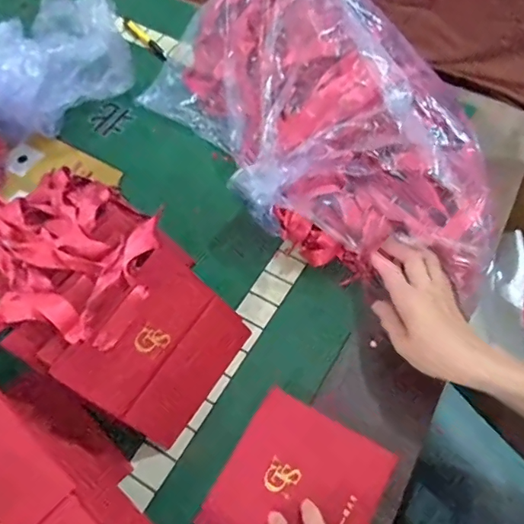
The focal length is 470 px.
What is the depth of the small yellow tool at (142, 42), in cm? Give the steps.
Edge pixels: (125, 17), (162, 61)
Actual size across the line of sight ≈ 8.7 cm
Apparent size = √((162 - 125)² + (61 - 17)²) = 57 px
Distance from the camera = focal length · actual size / apparent size = 470 · 8.7 / 57 = 71.7 cm
